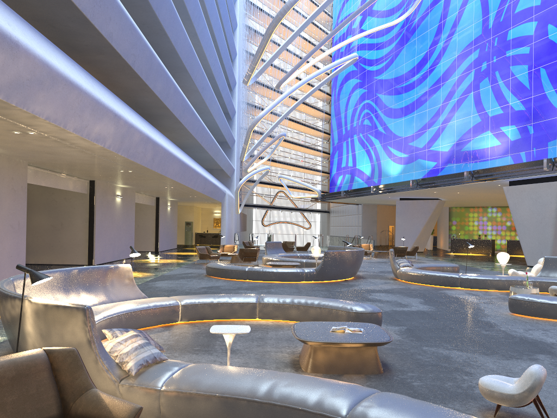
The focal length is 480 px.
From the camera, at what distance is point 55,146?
36.9 feet

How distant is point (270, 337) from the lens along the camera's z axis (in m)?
7.25

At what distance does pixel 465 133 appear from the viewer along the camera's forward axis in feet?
89.5

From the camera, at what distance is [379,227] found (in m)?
50.4

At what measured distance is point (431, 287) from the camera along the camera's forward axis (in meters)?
14.1

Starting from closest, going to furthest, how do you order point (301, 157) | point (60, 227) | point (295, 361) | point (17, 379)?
point (17, 379) < point (295, 361) < point (60, 227) < point (301, 157)

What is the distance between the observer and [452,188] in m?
28.8

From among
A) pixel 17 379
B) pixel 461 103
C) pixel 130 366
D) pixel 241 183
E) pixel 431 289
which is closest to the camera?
pixel 17 379

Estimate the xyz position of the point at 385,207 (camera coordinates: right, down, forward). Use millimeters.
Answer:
(11418, -1953, 51238)

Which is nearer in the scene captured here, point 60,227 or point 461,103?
point 60,227

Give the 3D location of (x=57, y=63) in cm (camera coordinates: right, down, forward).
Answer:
(-375, -274, 819)

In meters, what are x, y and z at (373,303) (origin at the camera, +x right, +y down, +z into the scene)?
(2.12, 1.75, 10.73)

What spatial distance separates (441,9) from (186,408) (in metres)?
31.6

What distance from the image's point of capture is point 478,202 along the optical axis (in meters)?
37.4

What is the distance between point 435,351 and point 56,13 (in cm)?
1134

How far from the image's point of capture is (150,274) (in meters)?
16.3

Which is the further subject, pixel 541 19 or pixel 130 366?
pixel 541 19

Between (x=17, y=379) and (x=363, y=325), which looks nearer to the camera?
(x=17, y=379)

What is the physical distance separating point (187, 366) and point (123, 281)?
13.7 feet

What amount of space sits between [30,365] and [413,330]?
244 inches

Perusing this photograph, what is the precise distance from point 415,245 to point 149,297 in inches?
1118

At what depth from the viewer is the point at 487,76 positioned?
25.7 metres

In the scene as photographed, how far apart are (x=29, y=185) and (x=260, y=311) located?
49.3 feet
